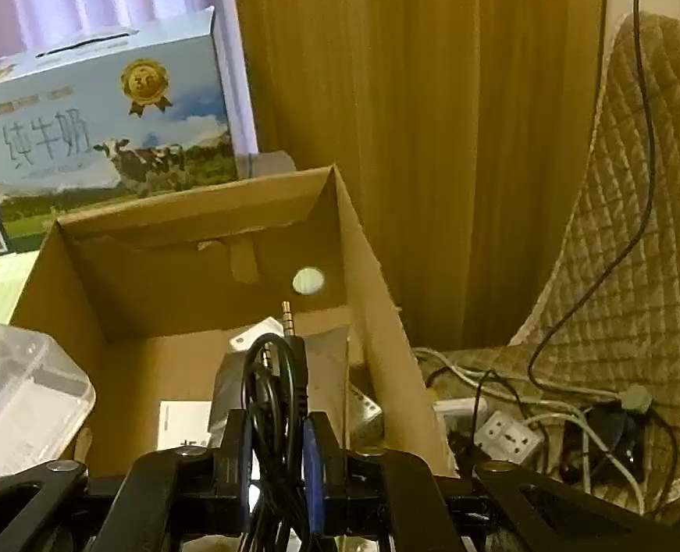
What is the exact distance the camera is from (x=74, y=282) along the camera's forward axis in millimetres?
415

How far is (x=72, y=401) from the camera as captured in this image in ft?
0.562

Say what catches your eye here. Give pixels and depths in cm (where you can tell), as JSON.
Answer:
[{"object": "cardboard box", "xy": [198, 222], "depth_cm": 41.7}, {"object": "coiled black audio cable", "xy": [277, 370]}]

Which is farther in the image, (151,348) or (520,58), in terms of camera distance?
(520,58)

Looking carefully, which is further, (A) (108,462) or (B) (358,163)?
(B) (358,163)

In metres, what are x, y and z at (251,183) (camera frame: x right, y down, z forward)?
(-0.062, -0.065, 0.408)

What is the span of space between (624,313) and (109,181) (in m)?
0.637

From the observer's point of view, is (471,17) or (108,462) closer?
(108,462)

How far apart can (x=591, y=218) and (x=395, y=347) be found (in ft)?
1.831

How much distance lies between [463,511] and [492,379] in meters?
0.776

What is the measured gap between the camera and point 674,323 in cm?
59.8

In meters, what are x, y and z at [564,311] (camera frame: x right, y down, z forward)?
(0.331, 0.050, 0.818)

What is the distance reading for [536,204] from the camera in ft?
2.931

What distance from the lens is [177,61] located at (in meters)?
0.516

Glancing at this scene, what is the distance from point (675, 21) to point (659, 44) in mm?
37

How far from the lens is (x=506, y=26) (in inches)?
27.88

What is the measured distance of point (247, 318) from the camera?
478 mm

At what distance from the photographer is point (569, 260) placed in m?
0.805
